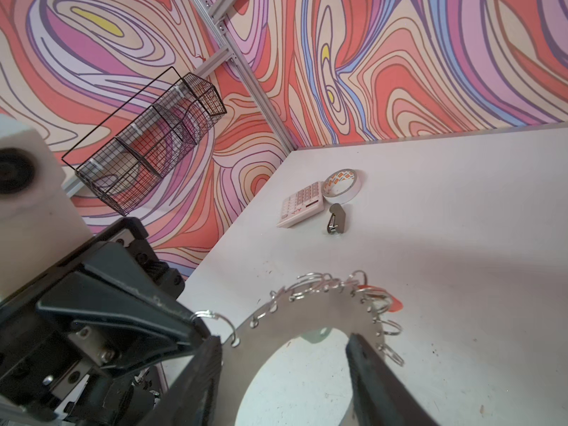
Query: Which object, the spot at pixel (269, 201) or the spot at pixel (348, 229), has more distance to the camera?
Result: spot at pixel (269, 201)
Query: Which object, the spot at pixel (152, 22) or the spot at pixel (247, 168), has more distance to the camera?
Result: spot at pixel (247, 168)
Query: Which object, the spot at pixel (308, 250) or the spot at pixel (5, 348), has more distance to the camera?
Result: spot at pixel (308, 250)
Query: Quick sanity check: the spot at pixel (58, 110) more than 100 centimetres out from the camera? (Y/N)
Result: N
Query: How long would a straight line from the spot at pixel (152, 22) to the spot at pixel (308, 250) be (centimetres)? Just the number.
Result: 70.0
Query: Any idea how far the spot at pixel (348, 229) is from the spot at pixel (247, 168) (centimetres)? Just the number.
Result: 48.5
